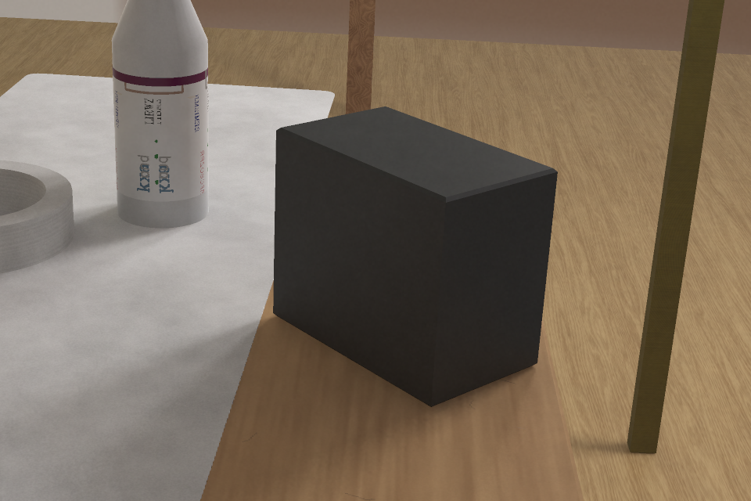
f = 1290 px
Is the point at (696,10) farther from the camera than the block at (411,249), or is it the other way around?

the point at (696,10)

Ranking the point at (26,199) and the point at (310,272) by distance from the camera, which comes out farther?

the point at (26,199)

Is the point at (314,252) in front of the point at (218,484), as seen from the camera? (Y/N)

N

